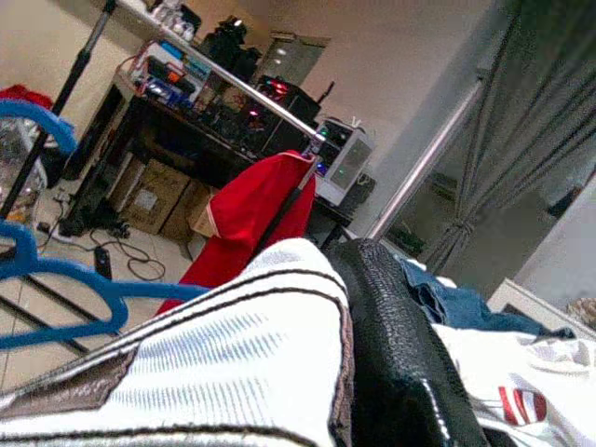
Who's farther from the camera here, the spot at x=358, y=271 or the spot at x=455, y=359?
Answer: spot at x=455, y=359
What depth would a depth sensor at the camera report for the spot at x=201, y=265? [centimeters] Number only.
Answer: 95.2
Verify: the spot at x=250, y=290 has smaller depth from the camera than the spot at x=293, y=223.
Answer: yes
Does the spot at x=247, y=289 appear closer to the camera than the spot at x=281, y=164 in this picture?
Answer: yes
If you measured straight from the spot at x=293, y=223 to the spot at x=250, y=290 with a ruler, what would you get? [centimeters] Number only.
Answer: 105.7
